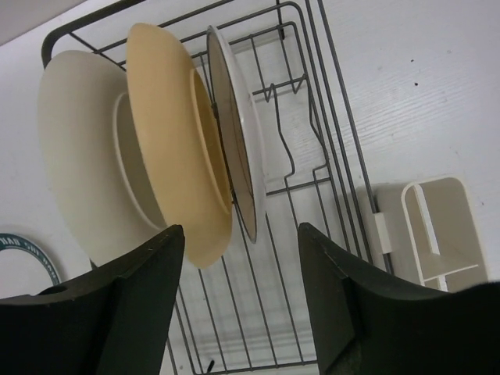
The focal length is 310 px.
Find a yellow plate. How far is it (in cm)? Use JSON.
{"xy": [176, 125], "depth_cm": 17.7}
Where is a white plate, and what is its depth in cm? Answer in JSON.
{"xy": [110, 211], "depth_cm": 20.0}
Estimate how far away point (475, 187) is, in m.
0.313
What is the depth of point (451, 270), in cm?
19.9
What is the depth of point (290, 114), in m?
0.346
